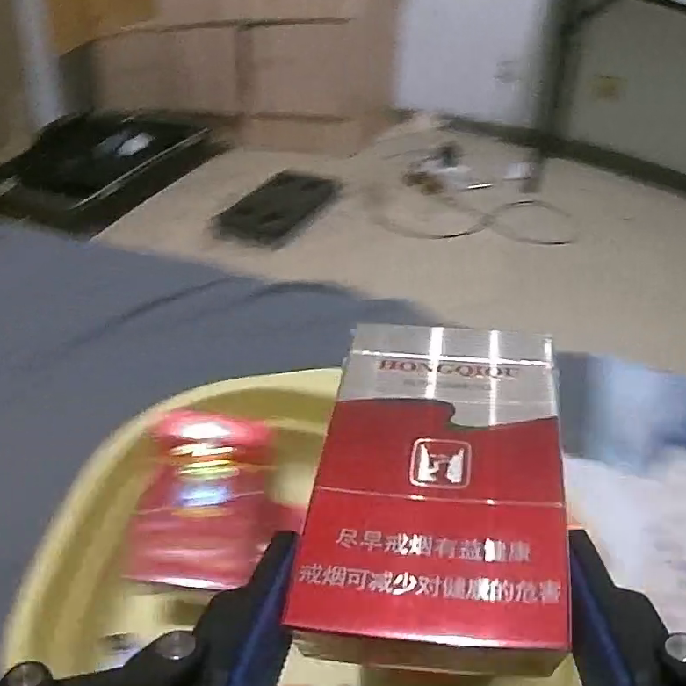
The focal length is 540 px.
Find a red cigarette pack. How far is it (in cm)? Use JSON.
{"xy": [434, 542], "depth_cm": 10.3}
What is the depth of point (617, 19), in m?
1.335
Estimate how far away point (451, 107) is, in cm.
173.3
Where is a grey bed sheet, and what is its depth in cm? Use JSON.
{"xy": [68, 336], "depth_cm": 32.4}
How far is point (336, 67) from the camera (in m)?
1.334
